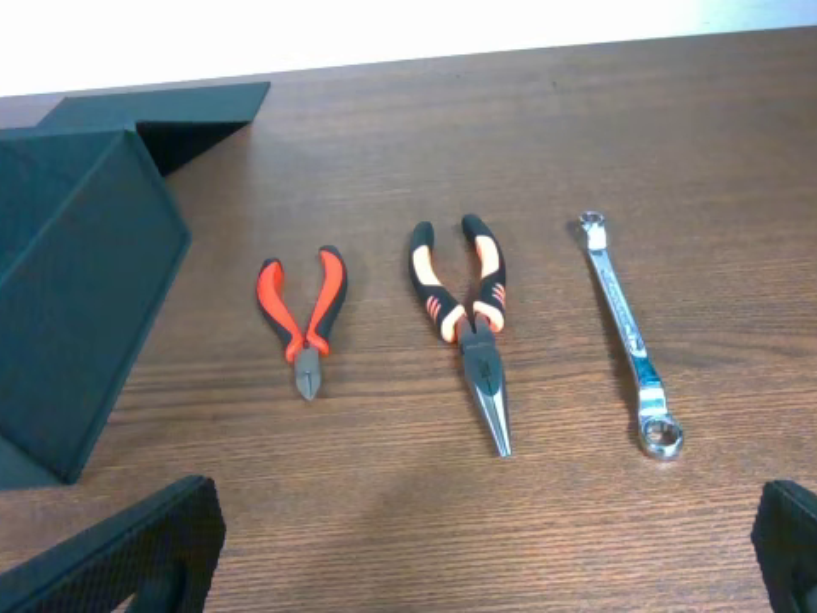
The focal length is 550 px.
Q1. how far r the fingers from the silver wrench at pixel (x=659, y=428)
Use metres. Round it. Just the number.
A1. 0.18

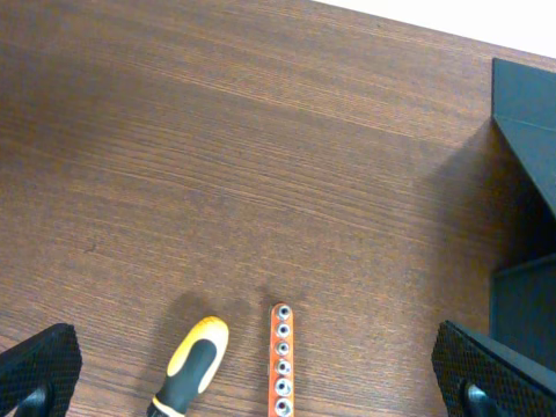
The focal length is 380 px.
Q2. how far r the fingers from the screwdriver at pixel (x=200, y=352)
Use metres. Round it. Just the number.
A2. 0.17

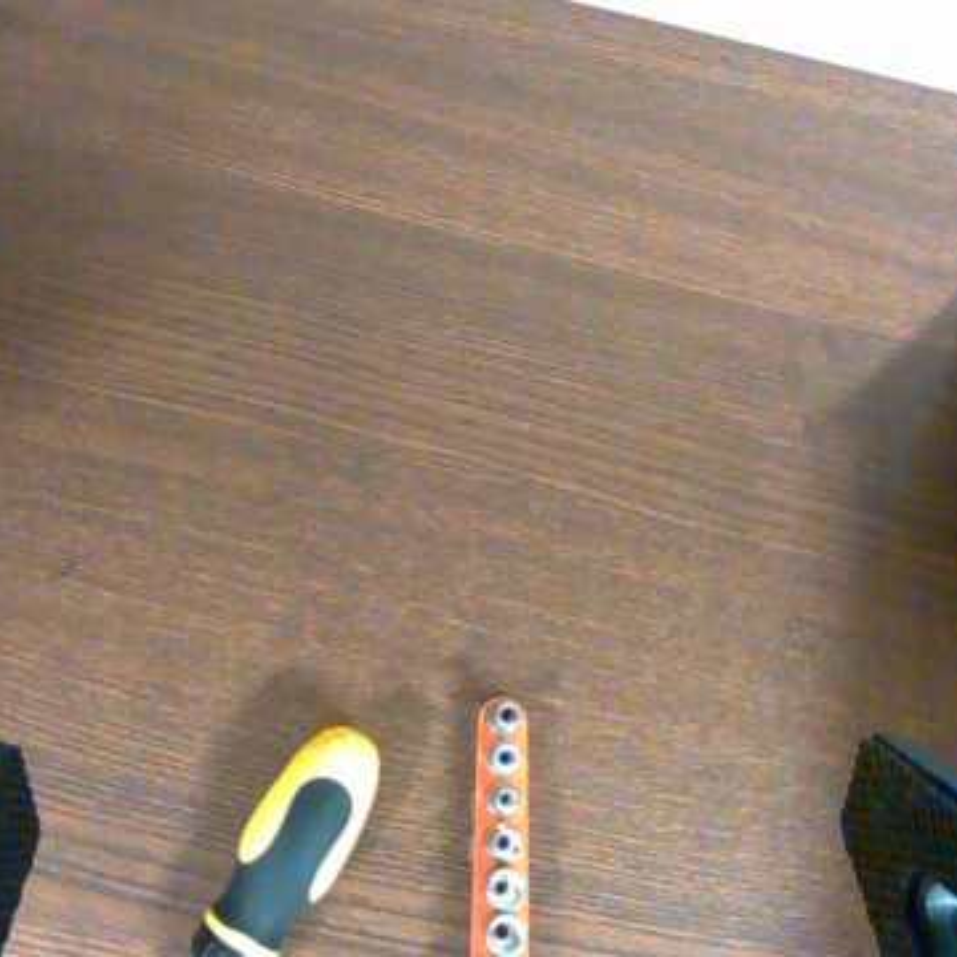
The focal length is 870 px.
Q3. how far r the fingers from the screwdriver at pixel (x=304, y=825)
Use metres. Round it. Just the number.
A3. 0.17

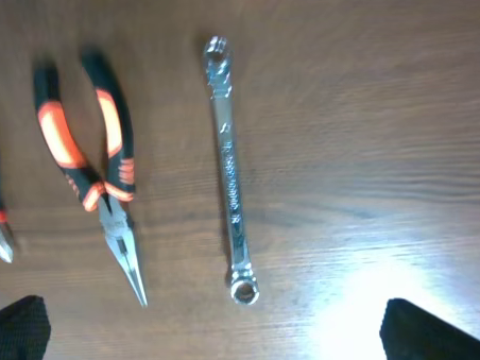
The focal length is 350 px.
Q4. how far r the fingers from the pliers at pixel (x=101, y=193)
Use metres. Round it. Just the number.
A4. 0.15

